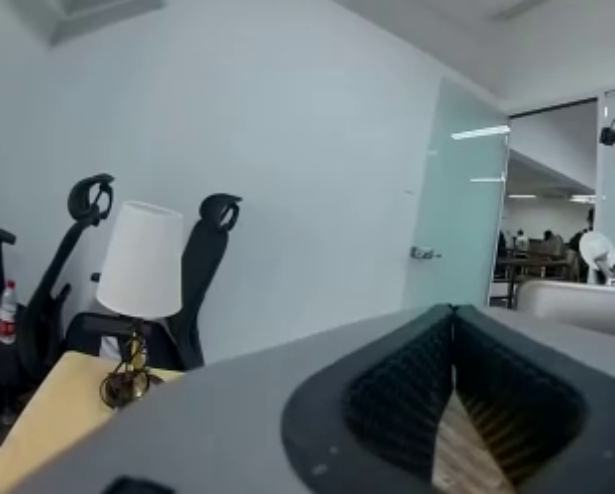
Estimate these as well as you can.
Depth of the spot at 438,16 from the viewer?
Answer:
That's 6.2 ft.
The spot at 303,34 — depth?
Answer:
It's 5.4 ft away.
Tell me the distance from the camera to the spot at 309,273.
Answer:
Approximately 6.2 ft.
Tell me the distance from the viewpoint to the spot at 219,327.
Answer:
Roughly 6.0 ft from the viewpoint.
What's the depth of the spot at 381,80 in this frame?
Answer:
It's roughly 5.9 ft from the lens.
What depth does the camera see the spot at 432,36 at?
Answer:
Approximately 6.3 ft.
Let me check the distance from the spot at 432,36 to the spot at 253,220.
Answer:
Looks like 6.5 ft.
